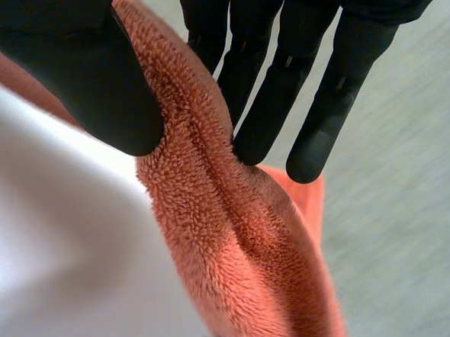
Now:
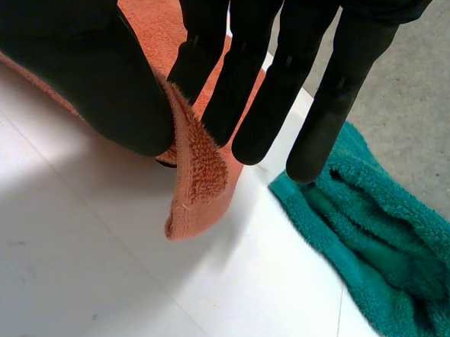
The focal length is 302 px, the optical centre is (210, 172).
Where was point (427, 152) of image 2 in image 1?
out of view
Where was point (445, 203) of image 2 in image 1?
out of view
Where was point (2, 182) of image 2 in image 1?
out of view
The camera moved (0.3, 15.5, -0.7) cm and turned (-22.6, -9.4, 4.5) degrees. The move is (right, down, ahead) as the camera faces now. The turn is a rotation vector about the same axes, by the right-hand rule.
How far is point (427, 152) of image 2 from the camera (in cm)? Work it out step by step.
Match in image 1: out of view, so can't triangulate
Depth by eye ~ 55.0 cm
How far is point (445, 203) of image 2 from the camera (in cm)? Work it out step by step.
Match in image 1: out of view, so can't triangulate
Depth by eye ~ 57.3 cm
